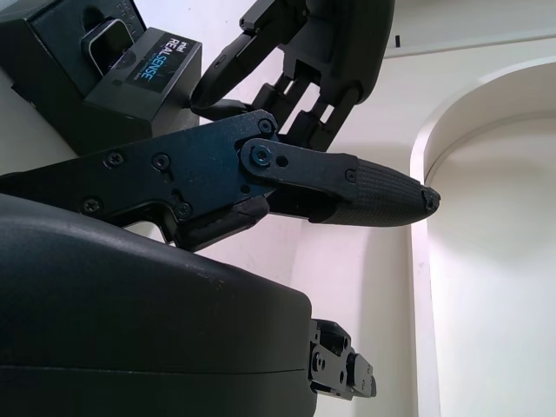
Which is more close to camera, the point at [475, 341] or the point at [512, 109]? Use a full sentence.
Answer: From the camera's viewpoint, the closer of the point at [475, 341] and the point at [512, 109] is the point at [475, 341].
For this image, determine the depth of the point at [464, 46]. Roughly is fine. Use a full sentence.
Answer: In camera coordinates, the point at [464, 46] has a depth of 108 cm.
Tell me by how much the point at [449, 329] is farther from the camera than the point at [29, 76]. Roughly is fine. Use a full sentence.
Answer: With the point at [29, 76] set to zero depth, the point at [449, 329] sits at 45 cm.
